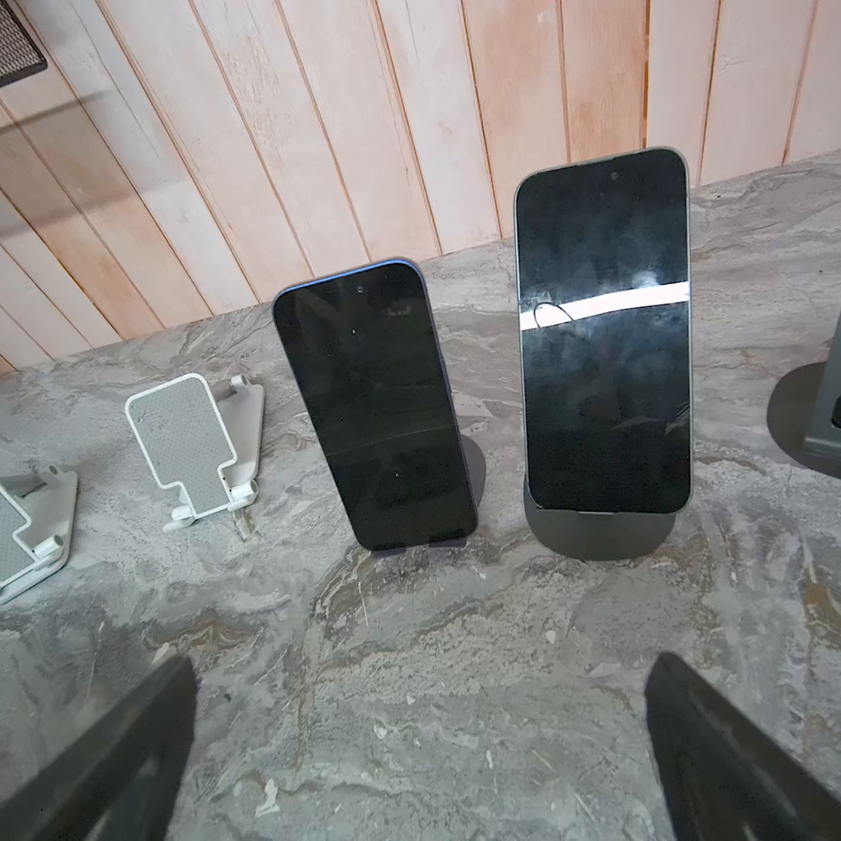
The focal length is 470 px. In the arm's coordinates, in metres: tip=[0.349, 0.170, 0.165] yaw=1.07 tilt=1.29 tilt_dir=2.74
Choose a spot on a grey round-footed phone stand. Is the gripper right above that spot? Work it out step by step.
Grey round-footed phone stand: pixel (585, 535)
Spot straight below the gripper: (530, 809)
Offset right in the picture ≈ 0.051 m
Offset up in the picture ≈ 0.111 m
Picture right, in the arm's axes = (cos(yaw), sin(yaw)) = (cos(1.07), sin(1.07)) = (0.480, 0.877)
Picture up, in the arm's axes = (-sin(yaw), cos(yaw)) = (-0.877, 0.480)
Move = offset right × picture right + offset up × picture up = 0.051 × (0.480, 0.877) + 0.111 × (-0.877, 0.480) = (-0.073, 0.098) m
New position = tip + move = (0.349, 0.170) + (-0.073, 0.098) = (0.276, 0.268) m
Distance to move = √((-0.073)² + 0.098²) = 0.122 m
Lined up (within 0.02 m)? 0.122 ≥ 0.02, so no
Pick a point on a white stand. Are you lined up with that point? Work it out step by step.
White stand: pixel (197, 433)
Spot straight below the gripper: (530, 809)
Offset right in the picture ≈ -0.197 m
Offset up in the picture ≈ 0.207 m
Picture right, in the arm's axes = (cos(yaw), sin(yaw)) = (cos(1.07), sin(1.07)) = (0.480, 0.877)
Picture up, in the arm's axes = (-sin(yaw), cos(yaw)) = (-0.877, 0.480)
Move = offset right × picture right + offset up × picture up = -0.197 × (0.480, 0.877) + 0.207 × (-0.877, 0.480) = (-0.276, -0.073) m
New position = tip + move = (0.349, 0.170) + (-0.276, -0.073) = (0.073, 0.097) m
Distance to move = √((-0.276)² + (-0.073)²) = 0.285 m
Lined up (within 0.02 m)? 0.285 ≥ 0.02, so no
